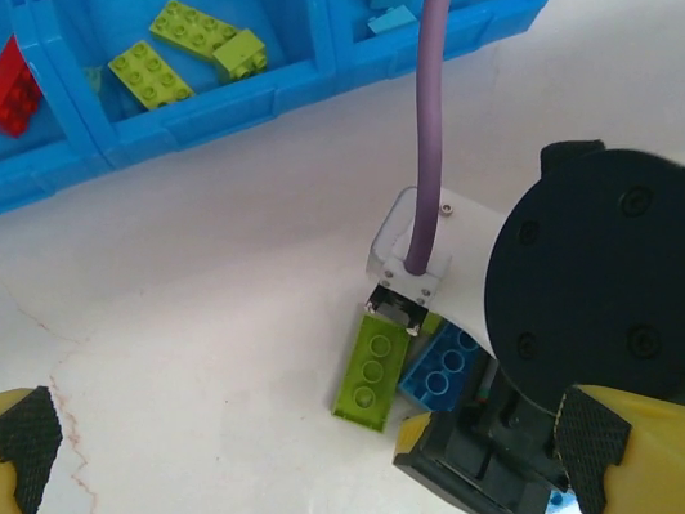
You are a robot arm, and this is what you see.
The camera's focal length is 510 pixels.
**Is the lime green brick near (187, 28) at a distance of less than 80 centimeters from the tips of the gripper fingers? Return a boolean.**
True

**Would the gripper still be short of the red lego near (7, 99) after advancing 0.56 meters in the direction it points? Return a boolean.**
False

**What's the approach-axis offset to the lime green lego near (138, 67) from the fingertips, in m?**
0.29

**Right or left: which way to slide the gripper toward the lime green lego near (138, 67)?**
left

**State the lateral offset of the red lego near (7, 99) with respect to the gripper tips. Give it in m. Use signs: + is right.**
-0.19

